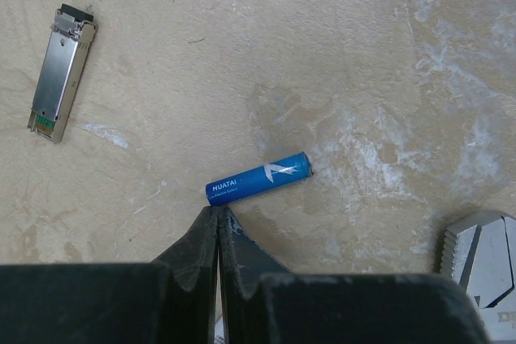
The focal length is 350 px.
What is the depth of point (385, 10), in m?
0.129
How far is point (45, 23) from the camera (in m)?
0.156
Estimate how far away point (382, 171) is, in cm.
13.8
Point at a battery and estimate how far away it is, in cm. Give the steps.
Location: (277, 173)
Endpoints: (206, 197), (309, 163)
Size in pixels = √((309 - 206)² + (197 - 163)²) = 108 px
Physical size ≈ 4.4 cm
Depth = focal length × physical size / size in pixels = 350 × 4.4 / 108 = 14.3 cm
